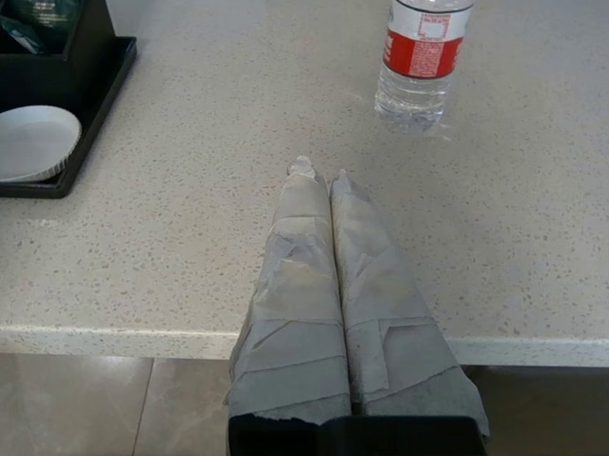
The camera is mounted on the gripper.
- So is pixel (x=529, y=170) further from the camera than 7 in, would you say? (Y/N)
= Y.
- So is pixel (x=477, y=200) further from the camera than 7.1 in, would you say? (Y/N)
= Y.
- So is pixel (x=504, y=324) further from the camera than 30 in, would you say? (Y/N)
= N.
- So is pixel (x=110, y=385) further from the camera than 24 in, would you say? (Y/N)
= Y.
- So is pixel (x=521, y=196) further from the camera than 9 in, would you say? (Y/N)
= Y.
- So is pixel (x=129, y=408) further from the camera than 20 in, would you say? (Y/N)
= Y.
